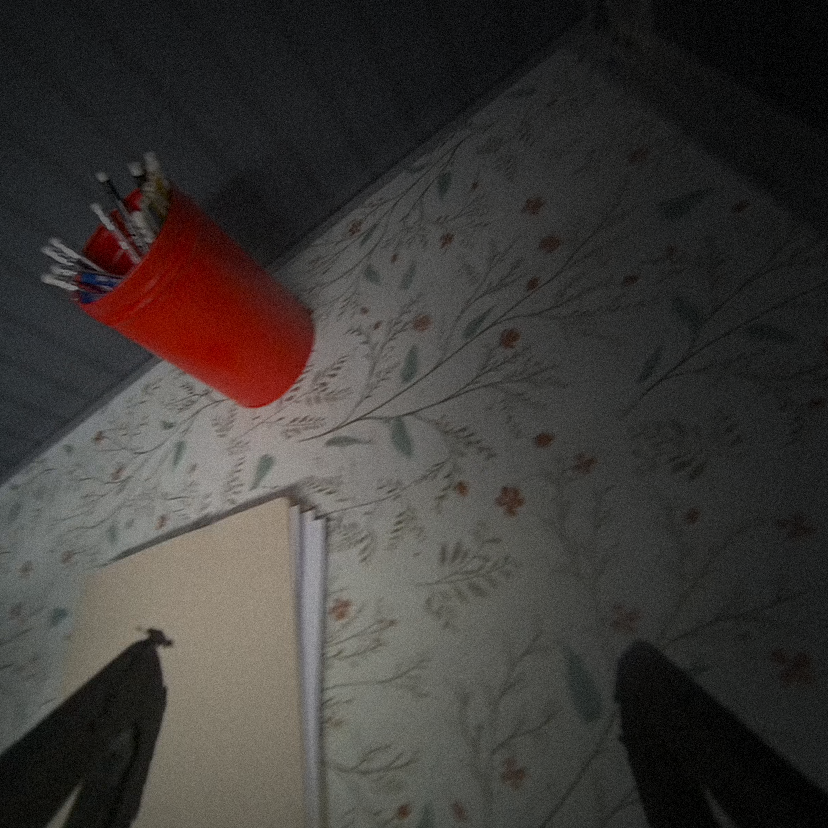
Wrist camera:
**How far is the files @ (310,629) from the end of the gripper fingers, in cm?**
It measures 23.4 cm.

